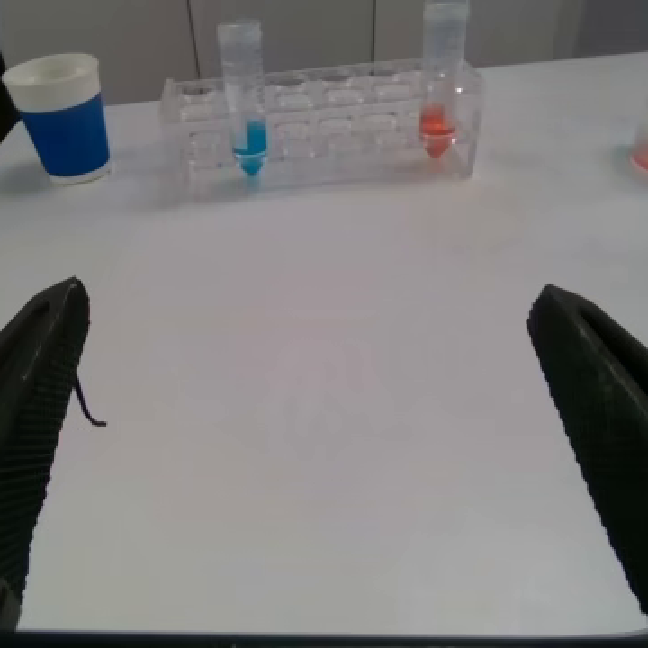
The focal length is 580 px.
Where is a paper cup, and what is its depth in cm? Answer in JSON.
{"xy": [62, 134], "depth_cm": 47.3}
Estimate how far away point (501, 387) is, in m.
0.29
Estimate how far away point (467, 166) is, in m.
0.45
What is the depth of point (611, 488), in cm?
9.0
